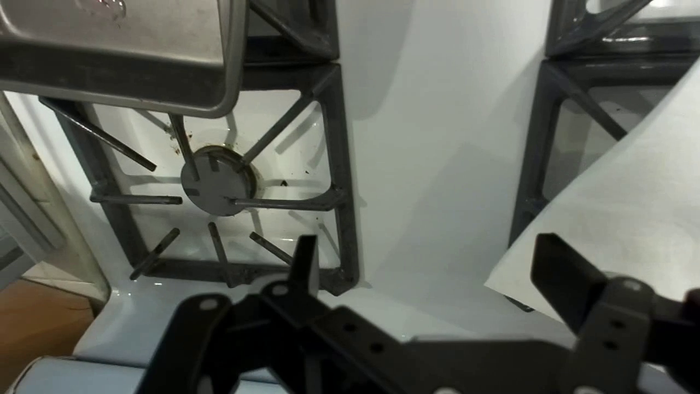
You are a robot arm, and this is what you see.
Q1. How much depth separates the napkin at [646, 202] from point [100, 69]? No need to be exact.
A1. 6 centimetres

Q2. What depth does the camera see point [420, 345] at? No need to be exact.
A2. 9 centimetres

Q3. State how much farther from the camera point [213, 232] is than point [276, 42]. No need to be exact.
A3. 13 centimetres

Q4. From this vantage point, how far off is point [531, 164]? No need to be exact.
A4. 33 centimetres

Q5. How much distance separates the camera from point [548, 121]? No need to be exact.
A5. 31 centimetres

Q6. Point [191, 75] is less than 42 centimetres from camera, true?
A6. yes

